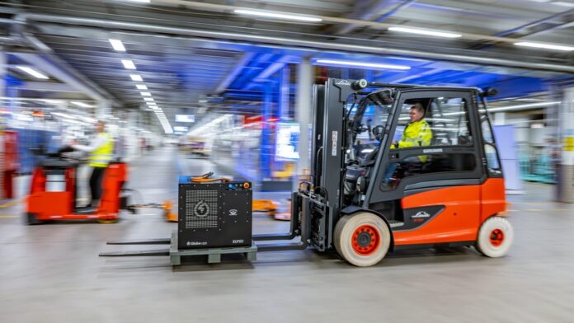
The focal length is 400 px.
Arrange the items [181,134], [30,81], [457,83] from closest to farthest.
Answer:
[457,83], [30,81], [181,134]

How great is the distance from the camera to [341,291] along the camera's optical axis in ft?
12.6

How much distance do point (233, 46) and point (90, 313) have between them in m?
6.31

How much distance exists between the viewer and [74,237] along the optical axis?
5793mm

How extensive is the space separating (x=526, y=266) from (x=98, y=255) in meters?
5.19

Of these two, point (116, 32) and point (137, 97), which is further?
point (137, 97)

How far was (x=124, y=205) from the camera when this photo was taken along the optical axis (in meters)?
7.22

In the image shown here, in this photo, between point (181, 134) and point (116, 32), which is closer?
point (116, 32)

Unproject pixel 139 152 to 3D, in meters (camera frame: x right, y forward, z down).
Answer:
(-12.80, 34.38, -0.75)

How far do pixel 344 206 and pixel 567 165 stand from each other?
9505mm

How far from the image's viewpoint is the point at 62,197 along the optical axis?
259 inches

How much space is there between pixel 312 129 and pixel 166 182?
32.7ft

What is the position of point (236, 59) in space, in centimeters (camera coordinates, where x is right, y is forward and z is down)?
(-144, 1123, -289)

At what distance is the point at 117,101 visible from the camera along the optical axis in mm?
25719

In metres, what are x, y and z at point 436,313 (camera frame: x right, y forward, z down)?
(1.28, 3.39, 1.30)

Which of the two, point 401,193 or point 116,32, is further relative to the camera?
point 116,32

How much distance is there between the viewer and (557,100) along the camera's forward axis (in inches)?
442

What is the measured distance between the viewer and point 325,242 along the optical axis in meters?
4.63

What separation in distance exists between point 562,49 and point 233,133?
12898mm

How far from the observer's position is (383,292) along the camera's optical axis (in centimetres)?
383

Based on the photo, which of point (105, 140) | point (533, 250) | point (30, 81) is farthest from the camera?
point (30, 81)

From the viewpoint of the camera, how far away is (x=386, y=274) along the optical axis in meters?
4.36

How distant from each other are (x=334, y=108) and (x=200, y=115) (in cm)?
2765
